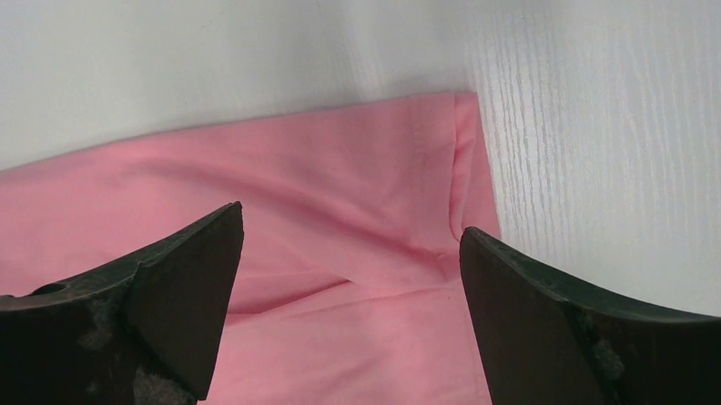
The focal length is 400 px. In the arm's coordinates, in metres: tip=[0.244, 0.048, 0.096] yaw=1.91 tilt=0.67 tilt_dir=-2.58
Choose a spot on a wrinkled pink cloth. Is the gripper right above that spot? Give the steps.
Wrinkled pink cloth: at (359, 181)
Where the gripper would land: (374, 184)
Gap right in the picture ≈ -0.009 m
Gap up in the picture ≈ 0.002 m
Picture right, in the arm's axes = (cos(yaw), sin(yaw)) = (cos(1.91), sin(1.91)) = (-0.333, 0.943)
Picture up, in the arm's axes = (-sin(yaw), cos(yaw)) = (-0.943, -0.333)
Move = gap right × picture right + gap up × picture up = -0.009 × (-0.333, 0.943) + 0.002 × (-0.943, -0.333) = (0.001, -0.009) m
New position = tip + move = (0.244, 0.048) + (0.001, -0.009) = (0.245, 0.039) m
Distance to move = √(0.001² + (-0.009)²) = 0.009 m
Lined up (within 0.02 m)? 0.009 < 0.02, so yes
